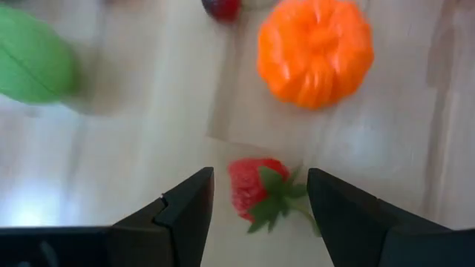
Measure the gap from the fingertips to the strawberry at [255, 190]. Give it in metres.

My estimate: 0.006 m.

